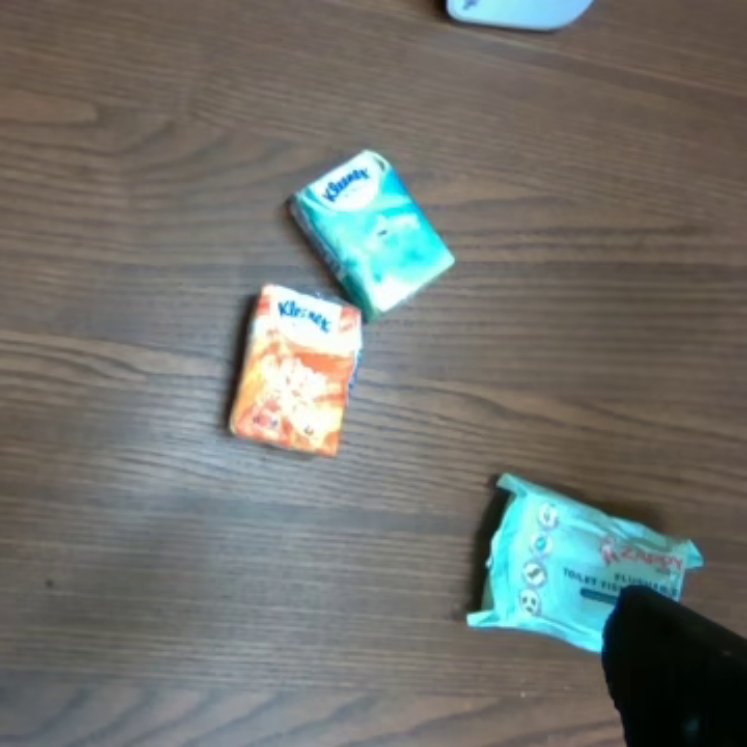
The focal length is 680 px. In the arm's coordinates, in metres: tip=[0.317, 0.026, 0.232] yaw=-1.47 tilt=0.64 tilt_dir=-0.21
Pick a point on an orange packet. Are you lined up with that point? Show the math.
Orange packet: at (303, 349)
Where the gripper would land if it went straight down: (172, 516)
Offset right in the image ≈ 0.056 m
Offset up in the image ≈ 0.080 m
Image right, in the arm's axes = (cos(yaw), sin(yaw)) = (cos(-1.47), sin(-1.47)) = (0.101, -0.995)
Image up, in the arm's axes = (-sin(yaw), cos(yaw)) = (0.995, 0.101)
Move = offset right × image right + offset up × image up = 0.056 × (0.101, -0.995) + 0.080 × (0.995, 0.101) = (0.085, -0.048) m
Goal = tip + move = (0.317, 0.026) + (0.085, -0.048) = (0.402, -0.022) m
Length of the move = √(0.085² + (-0.048)²) = 0.098 m
Lined up (within 0.02 m)? 0.098 ≥ 0.02, so no
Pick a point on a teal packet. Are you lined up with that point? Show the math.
Teal packet: at (569, 552)
Where the gripper would land if it went straight down: (172, 516)
Offset right in the image ≈ 0.199 m
Offset up in the image ≈ -0.017 m
Image right, in the arm's axes = (cos(yaw), sin(yaw)) = (cos(-1.47), sin(-1.47)) = (0.101, -0.995)
Image up, in the arm's axes = (-sin(yaw), cos(yaw)) = (0.995, 0.101)
Move = offset right × image right + offset up × image up = 0.199 × (0.101, -0.995) + (-0.017) × (0.995, 0.101) = (0.003, -0.200) m
Goal = tip + move = (0.317, 0.026) + (0.003, -0.200) = (0.320, -0.174) m
Length of the move = √(0.003² + (-0.200)²) = 0.200 m
Lined up (within 0.02 m)? 0.200 ≥ 0.02, so no
